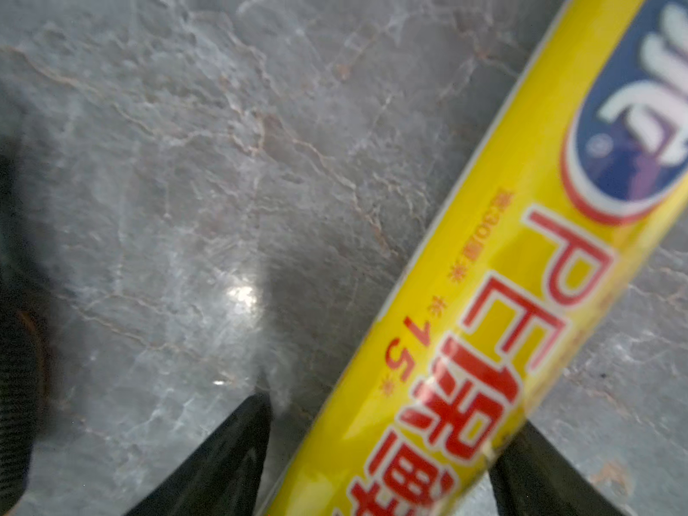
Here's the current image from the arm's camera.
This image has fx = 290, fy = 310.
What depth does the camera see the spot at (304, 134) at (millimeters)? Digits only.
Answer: 78
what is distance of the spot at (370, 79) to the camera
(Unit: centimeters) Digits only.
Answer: 7.4
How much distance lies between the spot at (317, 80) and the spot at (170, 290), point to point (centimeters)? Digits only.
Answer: 6.9
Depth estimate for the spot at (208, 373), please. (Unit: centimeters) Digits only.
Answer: 9.5
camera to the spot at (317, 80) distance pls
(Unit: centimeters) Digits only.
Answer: 7.5
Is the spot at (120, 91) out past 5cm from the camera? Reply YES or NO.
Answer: YES
